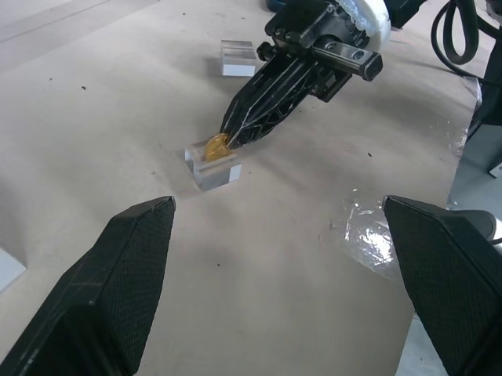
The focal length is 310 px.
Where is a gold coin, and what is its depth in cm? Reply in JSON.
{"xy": [216, 149], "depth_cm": 20.9}
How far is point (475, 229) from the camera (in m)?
0.069
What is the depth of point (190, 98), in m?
0.263
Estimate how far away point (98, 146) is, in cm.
22.1
